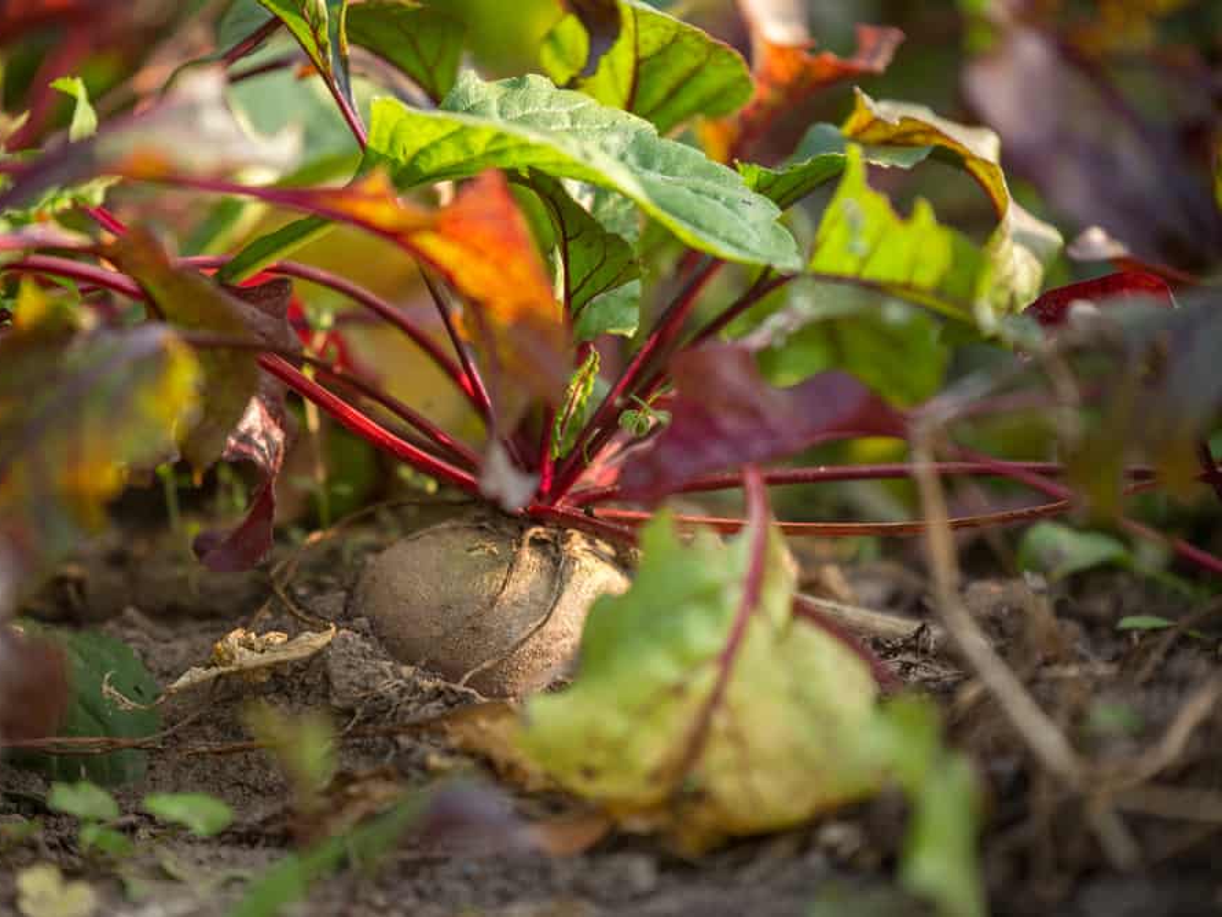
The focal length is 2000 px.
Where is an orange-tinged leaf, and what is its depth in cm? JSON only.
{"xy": [473, 267], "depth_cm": 51.5}
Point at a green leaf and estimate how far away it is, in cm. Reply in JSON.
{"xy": [582, 158], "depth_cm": 50.7}
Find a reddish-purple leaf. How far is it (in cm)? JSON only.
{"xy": [747, 418], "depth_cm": 50.0}
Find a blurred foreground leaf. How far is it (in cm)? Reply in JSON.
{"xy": [703, 705], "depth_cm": 46.3}
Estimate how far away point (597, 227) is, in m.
0.605
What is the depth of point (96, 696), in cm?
60.3
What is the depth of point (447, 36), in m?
0.679
